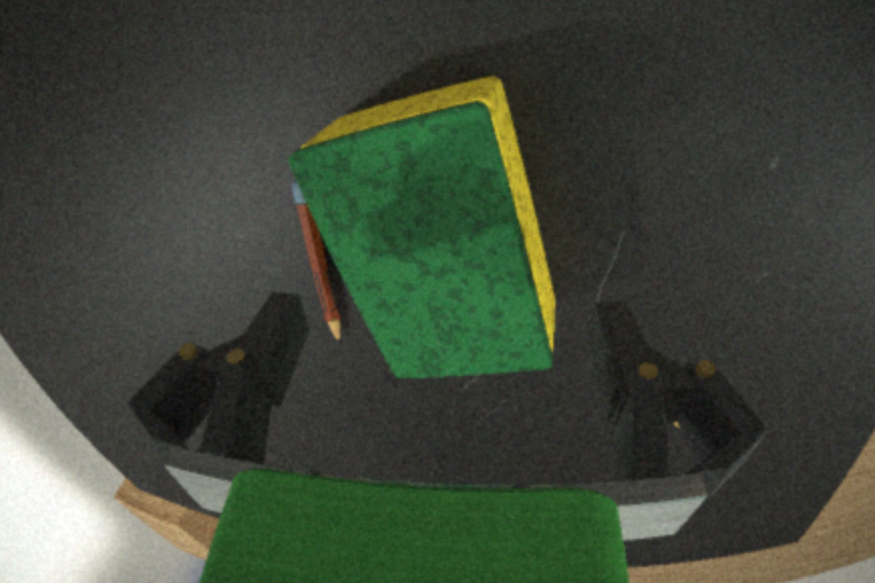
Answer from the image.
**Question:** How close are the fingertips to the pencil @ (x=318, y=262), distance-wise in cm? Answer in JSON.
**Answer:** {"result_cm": 8}

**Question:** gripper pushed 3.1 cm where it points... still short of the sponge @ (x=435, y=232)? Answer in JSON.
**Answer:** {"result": false}

